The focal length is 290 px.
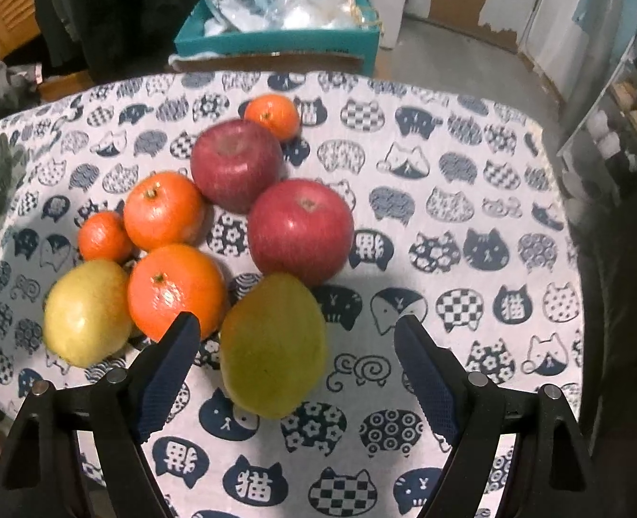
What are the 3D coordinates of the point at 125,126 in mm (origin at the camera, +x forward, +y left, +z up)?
(248, 212, 145)

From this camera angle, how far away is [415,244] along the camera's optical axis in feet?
0.726

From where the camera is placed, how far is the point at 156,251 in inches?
6.40

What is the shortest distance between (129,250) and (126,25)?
24.44 inches

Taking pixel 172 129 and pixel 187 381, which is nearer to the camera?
pixel 187 381

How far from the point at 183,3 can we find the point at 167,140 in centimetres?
45.3

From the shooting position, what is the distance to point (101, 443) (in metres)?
0.044

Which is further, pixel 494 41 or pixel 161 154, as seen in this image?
pixel 494 41

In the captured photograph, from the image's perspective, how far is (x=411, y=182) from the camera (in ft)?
0.793

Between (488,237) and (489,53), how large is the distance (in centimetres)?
149.5

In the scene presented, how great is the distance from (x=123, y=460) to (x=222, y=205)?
179 millimetres

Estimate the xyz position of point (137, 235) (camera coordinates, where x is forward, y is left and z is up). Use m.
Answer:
(0.176, 0.126, 0.015)

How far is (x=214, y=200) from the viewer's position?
0.635 ft

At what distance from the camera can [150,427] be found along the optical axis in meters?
0.064

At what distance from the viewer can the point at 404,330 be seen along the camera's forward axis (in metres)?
0.109

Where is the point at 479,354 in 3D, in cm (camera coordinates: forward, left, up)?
(18.6, -12.0, -7.1)

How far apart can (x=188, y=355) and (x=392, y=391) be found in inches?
5.43

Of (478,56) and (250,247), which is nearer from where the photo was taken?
(250,247)

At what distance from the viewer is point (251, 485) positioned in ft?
0.443

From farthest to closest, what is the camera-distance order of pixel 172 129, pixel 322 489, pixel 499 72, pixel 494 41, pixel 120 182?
pixel 494 41 → pixel 499 72 → pixel 172 129 → pixel 120 182 → pixel 322 489

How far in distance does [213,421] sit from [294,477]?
0.063 metres

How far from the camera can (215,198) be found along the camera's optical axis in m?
0.191

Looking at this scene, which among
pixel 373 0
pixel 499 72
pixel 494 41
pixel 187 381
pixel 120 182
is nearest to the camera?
pixel 187 381
